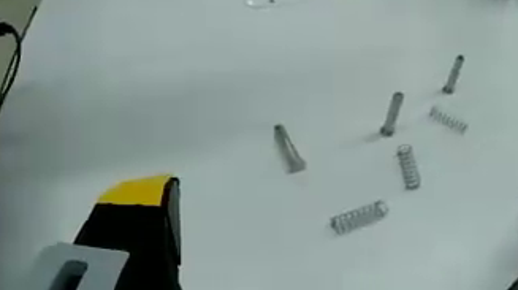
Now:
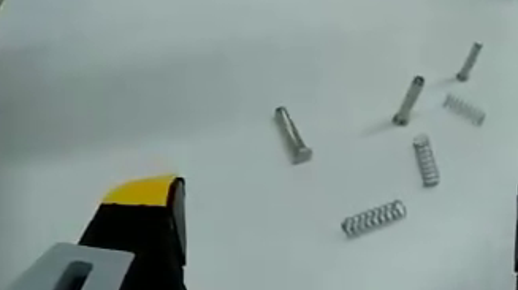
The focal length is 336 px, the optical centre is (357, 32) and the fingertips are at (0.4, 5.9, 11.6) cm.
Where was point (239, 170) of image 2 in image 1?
[241, 181]
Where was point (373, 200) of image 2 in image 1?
[358, 201]
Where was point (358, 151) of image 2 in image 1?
[348, 160]
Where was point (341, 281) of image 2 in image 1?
[330, 271]
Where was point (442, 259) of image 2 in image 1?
[424, 252]
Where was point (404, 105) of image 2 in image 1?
[389, 118]
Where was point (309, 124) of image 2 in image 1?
[302, 139]
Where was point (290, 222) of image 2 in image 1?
[286, 223]
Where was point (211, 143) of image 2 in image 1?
[214, 160]
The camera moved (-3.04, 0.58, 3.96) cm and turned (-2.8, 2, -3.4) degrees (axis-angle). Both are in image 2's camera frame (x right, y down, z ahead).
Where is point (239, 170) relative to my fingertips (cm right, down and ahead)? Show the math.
In image 1: (241, 181)
Lens distortion: too large to triangulate
Estimated depth ≈ 24.7 cm
Right of the camera ≈ -9.6 cm
Down from the camera ≈ 11.3 cm
From the fingertips = (right, down, depth) − fingertips = (-9.6, 11.3, 24.7) − (0.4, 5.9, 11.6) = (-10.0, 5.4, 13.1) cm
Is that point where the fingertips would close? no
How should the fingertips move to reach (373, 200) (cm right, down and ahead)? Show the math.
In image 1: (358, 201)
Lens distortion: large, but it has little effect on this depth
Corrected for the turn = (358, 201) rotated by (2.8, -2, 3.4) degrees = (337, 180)
Shift in x = 337 − 373 = -36 px
Pixels from centre = 337 − 357 = -20 px
Depth = (focal length × move right − pixels from centre × move ahead) ÷ shift = (336 × (-3.04) − (-20) × 3.96) ÷ (-36) = (-1021.44 − (-79.2)) ÷ (-36) = -942.24 ÷ (-36) = 26.2 cm
Right of the camera ≈ 1.4 cm
Down from the camera ≈ 14.5 cm
From the fingertips = (right, down, depth) − fingertips = (1.4, 14.5, 26.2) − (0.4, 5.9, 11.6) = (1.0, 8.6, 14.6) cm
Is that point where the fingertips would close? no
